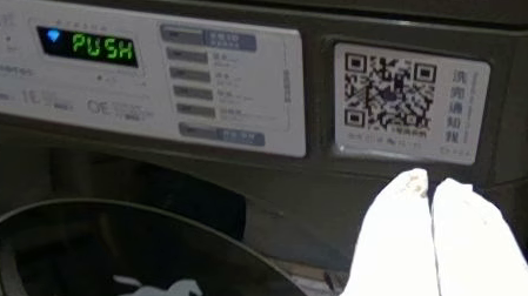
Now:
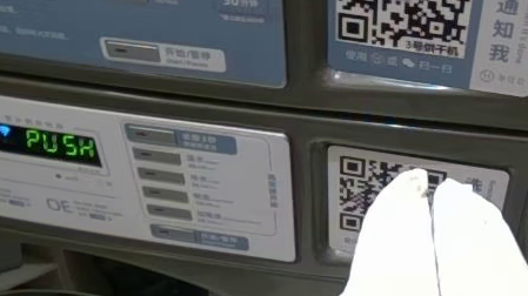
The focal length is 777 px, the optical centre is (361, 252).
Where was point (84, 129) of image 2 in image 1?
[124, 32]
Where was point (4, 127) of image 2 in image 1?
[54, 32]
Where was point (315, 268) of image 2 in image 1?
[323, 163]
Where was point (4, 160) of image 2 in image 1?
[52, 64]
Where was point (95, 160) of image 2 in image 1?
[133, 61]
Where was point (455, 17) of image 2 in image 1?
out of view
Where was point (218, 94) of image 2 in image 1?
out of view
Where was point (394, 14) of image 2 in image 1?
out of view
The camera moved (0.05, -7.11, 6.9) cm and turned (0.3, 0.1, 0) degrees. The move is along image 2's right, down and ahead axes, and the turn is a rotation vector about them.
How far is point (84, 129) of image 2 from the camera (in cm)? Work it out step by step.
In image 1: (124, 32)
Lens distortion: small
Without the rotation = (124, 32) rotated by (-0.3, -0.1, 0) degrees = (123, 36)
Shift in y = 36 − 129 = -93 px
Pixels from centre = 36 − 252 = -216 px
Depth = (focal length × move down − pixels from centre × move ahead) ÷ shift = (777 × (-7.11) − (-216) × 6.9) ÷ (-93) = (-5524.47 − (-1490.4)) ÷ (-93) = -4034.07 ÷ (-93) = 43.4 cm
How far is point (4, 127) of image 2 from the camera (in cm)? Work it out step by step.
In image 1: (54, 32)
Lens distortion: small
Without the rotation = (54, 32) rotated by (-0.3, -0.1, 0) degrees = (53, 36)
Shift in y = 36 − 127 = -91 px
Pixels from centre = 36 − 252 = -216 px
Depth = (focal length × move down − pixels from centre × move ahead) ÷ shift = (777 × (-7.11) − (-216) × 6.9) ÷ (-91) = (-5524.47 − (-1490.4)) ÷ (-91) = -4034.07 ÷ (-91) = 44.3 cm
